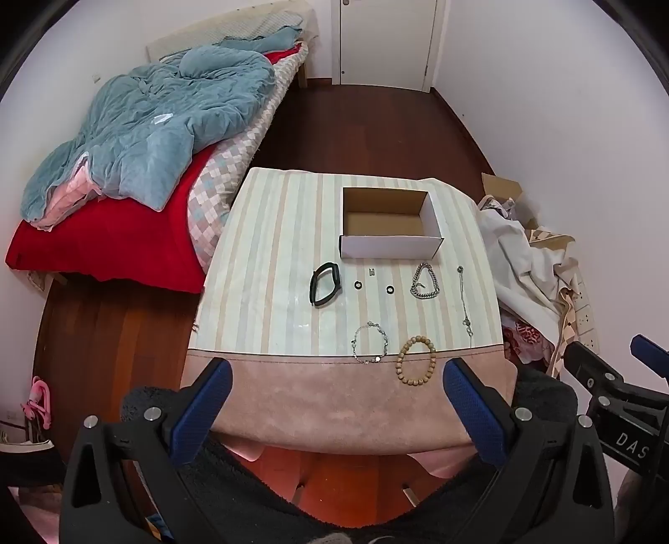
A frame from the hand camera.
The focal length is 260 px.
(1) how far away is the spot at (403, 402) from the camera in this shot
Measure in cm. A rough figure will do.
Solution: 36 centimetres
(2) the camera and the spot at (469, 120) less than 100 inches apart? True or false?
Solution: true
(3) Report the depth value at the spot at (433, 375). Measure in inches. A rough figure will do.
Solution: 15 inches
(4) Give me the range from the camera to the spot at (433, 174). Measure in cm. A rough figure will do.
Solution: 126 centimetres
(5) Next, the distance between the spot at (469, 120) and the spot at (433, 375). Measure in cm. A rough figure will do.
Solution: 178 centimetres
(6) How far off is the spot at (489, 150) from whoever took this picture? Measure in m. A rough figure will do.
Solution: 1.18 metres
